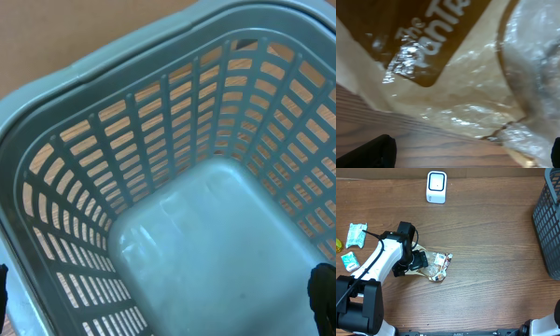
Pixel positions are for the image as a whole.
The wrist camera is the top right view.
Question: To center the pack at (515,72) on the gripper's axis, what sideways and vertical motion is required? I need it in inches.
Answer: Right: 1.2 inches; up: 1.1 inches

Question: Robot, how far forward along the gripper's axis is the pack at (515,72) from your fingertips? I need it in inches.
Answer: Approx. 1.4 inches

